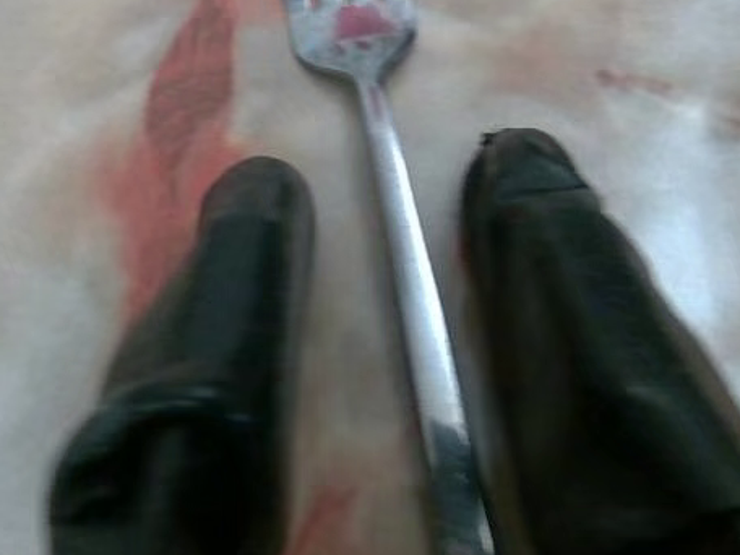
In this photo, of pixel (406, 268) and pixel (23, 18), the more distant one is pixel (23, 18).
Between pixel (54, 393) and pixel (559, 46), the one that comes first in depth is pixel (54, 393).
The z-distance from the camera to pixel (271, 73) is 12 centimeters.
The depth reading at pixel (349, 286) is 10 centimeters.
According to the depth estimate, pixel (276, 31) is 12 centimeters from the camera.
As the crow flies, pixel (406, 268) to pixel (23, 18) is 10 centimeters.
